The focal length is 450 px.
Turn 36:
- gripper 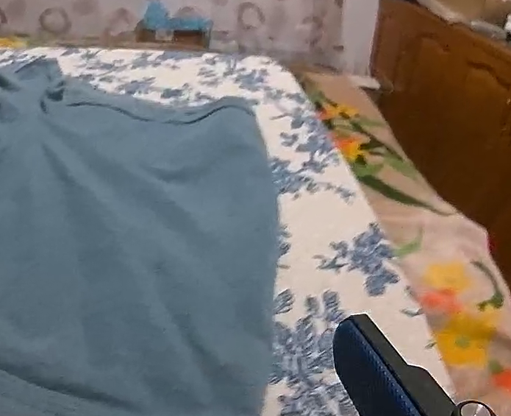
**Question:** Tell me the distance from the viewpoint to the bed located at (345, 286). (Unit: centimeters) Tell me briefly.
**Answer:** 20 centimeters from the camera.

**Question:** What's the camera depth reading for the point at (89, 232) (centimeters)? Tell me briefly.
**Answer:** Looks like 19 centimeters.

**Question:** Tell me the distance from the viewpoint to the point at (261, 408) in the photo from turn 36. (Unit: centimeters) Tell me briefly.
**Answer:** Close to 14 centimeters.

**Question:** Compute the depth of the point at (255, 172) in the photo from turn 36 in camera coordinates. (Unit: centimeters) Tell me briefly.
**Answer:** The depth is 26 centimeters.

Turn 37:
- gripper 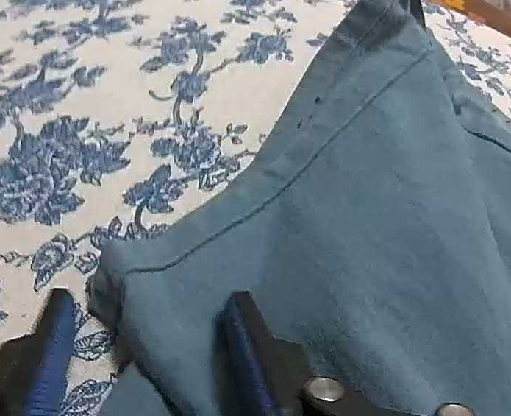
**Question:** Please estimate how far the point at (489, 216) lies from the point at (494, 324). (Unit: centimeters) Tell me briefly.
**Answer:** I get 7 centimeters.

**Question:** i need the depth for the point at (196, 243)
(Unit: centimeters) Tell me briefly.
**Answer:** About 14 centimeters.

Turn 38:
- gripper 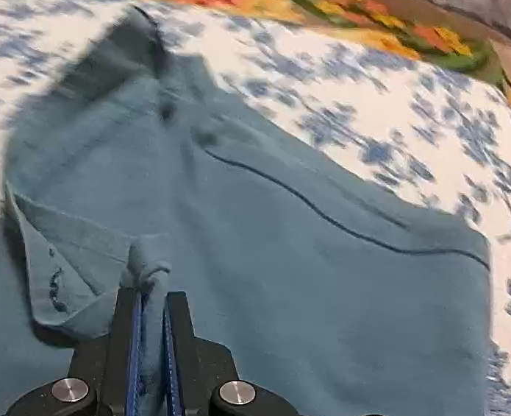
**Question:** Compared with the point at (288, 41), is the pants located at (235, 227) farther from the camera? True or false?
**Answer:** false

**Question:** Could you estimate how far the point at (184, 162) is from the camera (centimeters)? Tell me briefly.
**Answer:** About 21 centimeters.

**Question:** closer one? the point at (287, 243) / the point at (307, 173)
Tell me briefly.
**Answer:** Looks like the point at (287, 243).

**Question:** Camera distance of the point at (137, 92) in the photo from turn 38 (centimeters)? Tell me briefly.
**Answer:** Around 21 centimeters.

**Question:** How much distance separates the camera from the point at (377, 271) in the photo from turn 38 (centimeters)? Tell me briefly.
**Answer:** Roughly 19 centimeters.

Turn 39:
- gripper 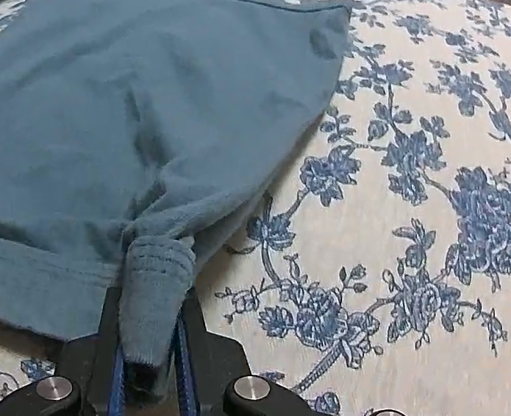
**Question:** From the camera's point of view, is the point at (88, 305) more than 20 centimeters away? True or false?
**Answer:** false

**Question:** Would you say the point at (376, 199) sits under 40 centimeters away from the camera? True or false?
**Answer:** true

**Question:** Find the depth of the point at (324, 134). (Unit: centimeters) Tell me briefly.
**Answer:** Roughly 21 centimeters.

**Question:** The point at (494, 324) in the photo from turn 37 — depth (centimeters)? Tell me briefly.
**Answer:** Close to 13 centimeters.

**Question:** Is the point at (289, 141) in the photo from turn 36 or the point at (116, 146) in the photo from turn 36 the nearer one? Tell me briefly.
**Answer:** The point at (116, 146) in the photo from turn 36 is closer to the camera.

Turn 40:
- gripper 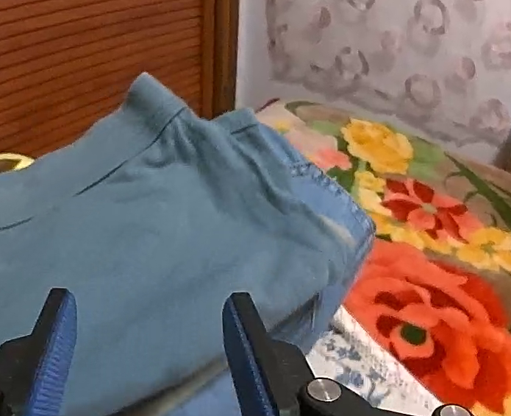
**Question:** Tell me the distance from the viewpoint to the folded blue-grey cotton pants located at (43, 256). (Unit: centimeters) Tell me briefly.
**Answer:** That's 16 centimeters.

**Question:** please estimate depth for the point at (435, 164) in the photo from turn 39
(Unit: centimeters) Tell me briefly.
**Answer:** It's about 20 centimeters away.

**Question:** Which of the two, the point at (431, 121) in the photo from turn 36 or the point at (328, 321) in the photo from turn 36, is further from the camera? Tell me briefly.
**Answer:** The point at (431, 121) in the photo from turn 36 is more distant.

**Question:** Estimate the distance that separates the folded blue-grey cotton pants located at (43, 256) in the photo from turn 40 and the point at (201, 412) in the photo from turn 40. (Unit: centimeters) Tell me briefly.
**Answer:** Somewhere around 9 centimeters.

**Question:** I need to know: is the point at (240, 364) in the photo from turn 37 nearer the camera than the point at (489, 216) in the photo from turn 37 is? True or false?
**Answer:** true

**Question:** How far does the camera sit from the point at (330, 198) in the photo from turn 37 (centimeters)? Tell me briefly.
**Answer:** 15 centimeters.

